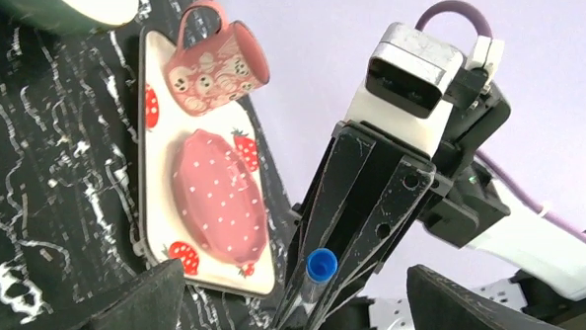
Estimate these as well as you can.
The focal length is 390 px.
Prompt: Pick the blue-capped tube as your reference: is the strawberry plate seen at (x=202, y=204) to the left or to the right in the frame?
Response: Left

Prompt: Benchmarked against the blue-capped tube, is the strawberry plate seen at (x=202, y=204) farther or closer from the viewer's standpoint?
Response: Farther

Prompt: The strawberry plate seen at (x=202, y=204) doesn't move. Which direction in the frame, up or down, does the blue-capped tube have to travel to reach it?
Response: Up

